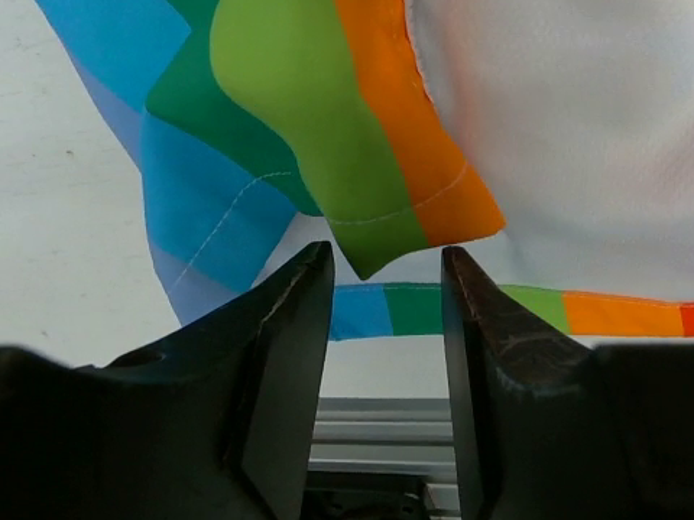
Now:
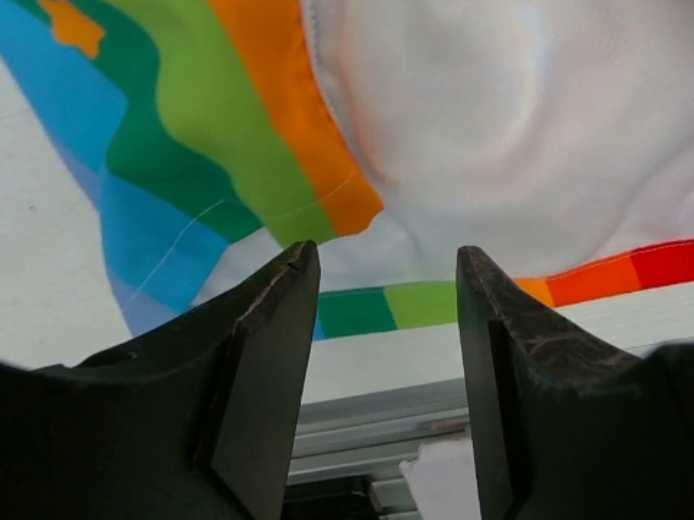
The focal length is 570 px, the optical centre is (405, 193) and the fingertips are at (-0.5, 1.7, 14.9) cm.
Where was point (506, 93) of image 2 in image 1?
[685, 65]
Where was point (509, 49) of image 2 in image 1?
out of view
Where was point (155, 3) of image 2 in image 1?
out of view
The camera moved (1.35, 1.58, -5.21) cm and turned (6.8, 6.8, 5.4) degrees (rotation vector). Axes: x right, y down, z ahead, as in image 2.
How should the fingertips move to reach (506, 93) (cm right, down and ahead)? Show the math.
Match in image 1: (685, 65)
Lens distortion: small
Corrected for the turn = (685, 65) rotated by (-6.8, -6.8, -5.4) degrees = (591, 118)
Parallax in x = 591 − 506 = 85 px
Pixels from centre = 591 − 405 = 186 px
Depth = (focal length × move right − pixels from centre × move ahead) ÷ parallax = (570 × 1.35 − 186 × (-5.21)) ÷ 85 = (769.5 − (-969.06)) ÷ 85 = 1738.56 ÷ 85 = 20.5 cm
Right of the camera = (x − centre x) × depth ÷ focal length = (506 − 405) × 20.5 ÷ 570 = 3.6 cm
Down from the camera = (y − centre y) × depth ÷ focal length = (93 − 193) × 20.5 ÷ 570 = -3.6 cm
Offset = (right, down, depth) − fingertips = (3.6, -3.6, 20.5) − (-0.5, 1.7, 14.9) = (4.1, -5.3, 5.6) cm
Is that point where the fingertips would close? no
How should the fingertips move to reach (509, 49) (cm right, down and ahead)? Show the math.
Match in image 1: out of view, so can't triangulate
Depth by eye ≈ 19.5 cm
Right of the camera = (x − centre x) × depth ÷ focal length = (509 − 405) × 19.5 ÷ 570 = 3.6 cm
Down from the camera = (y − centre y) × depth ÷ focal length = (49 − 193) × 19.5 ÷ 570 = -4.9 cm
Offset = (right, down, depth) − fingertips = (3.6, -4.9, 19.5) − (-0.5, 1.7, 14.9) = (4.1, -6.6, 4.6) cm
Is that point where the fingertips would close? no
